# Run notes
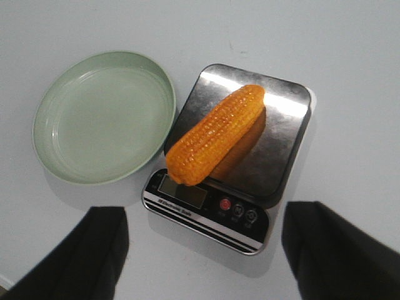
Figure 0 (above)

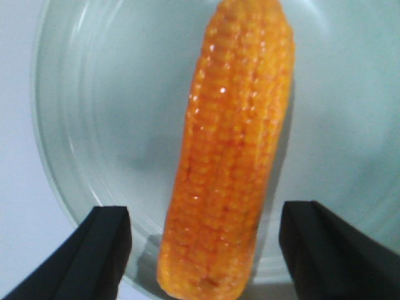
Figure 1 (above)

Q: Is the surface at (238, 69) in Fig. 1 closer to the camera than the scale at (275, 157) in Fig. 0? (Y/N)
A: Y
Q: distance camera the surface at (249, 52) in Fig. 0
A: 43.1 cm
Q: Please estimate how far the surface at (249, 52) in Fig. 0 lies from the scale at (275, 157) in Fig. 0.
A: 17.7 cm
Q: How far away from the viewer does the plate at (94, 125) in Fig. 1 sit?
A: 16.7 cm
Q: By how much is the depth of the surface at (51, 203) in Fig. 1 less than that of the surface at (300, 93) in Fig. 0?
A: 15.2 cm
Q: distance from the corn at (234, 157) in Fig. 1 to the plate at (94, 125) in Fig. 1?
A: 8.7 cm
